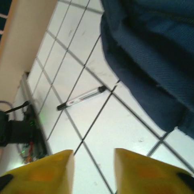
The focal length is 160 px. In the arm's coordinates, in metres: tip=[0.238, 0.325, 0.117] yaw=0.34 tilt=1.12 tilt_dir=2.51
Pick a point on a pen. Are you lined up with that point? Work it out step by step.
Pen: pixel (81, 97)
Going straight down, the gripper lands at: (175, 157)
Offset right in the image: about -0.148 m
Offset up in the image: about 0.111 m
Image right, in the arm's axes = (cos(yaw), sin(yaw)) = (cos(0.34), sin(0.34)) = (0.943, 0.333)
Image up, in the arm's axes = (-sin(yaw), cos(yaw)) = (-0.333, 0.943)
Move = offset right * image right + offset up * image up = -0.148 * (0.943, 0.333) + 0.111 * (-0.333, 0.943) = (-0.177, 0.055) m
New position = tip + move = (0.238, 0.325) + (-0.177, 0.055) = (0.061, 0.380) m
Distance to move = sqrt((-0.177)^2 + 0.055^2) = 0.185 m
Lined up (within 0.02 m)? 0.185 >= 0.02, so no
